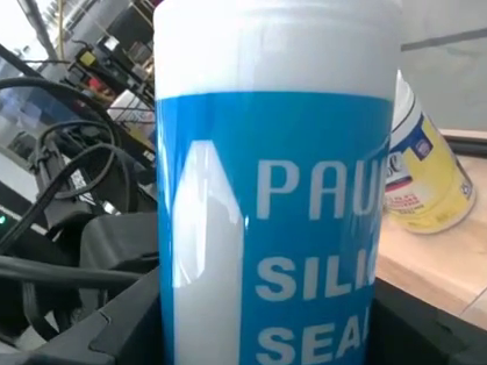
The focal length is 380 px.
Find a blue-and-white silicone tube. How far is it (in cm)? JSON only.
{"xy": [276, 68], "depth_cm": 5.7}
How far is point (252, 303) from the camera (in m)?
0.064
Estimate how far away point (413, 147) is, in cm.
42.6
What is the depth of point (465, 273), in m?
0.445
